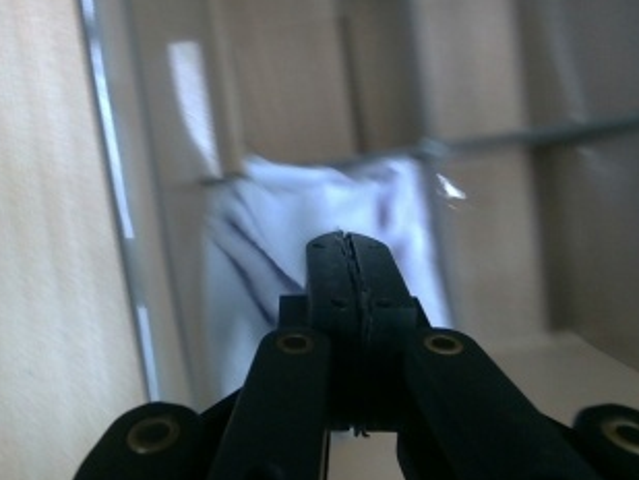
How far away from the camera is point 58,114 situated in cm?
15.4

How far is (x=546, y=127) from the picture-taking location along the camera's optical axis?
6.22 inches

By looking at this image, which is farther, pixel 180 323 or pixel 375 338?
pixel 180 323

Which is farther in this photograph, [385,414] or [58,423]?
[58,423]

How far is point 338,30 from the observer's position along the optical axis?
0.504 feet

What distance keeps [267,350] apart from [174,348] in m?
0.10

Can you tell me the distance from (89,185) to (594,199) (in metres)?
0.18

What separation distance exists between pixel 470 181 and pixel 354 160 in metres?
0.04

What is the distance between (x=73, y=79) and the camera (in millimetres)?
153

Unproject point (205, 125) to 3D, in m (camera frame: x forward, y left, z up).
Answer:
(0.155, 0.040, 0.040)

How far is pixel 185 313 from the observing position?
15.9cm

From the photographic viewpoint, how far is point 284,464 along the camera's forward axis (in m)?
0.05

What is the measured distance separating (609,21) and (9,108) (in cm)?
20.9

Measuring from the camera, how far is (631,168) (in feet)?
0.52

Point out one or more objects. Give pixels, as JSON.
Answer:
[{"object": "blurred white cloth", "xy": [271, 236]}]

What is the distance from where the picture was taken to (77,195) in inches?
6.16

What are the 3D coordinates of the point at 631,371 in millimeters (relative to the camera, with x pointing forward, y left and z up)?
(164, -112, -47)
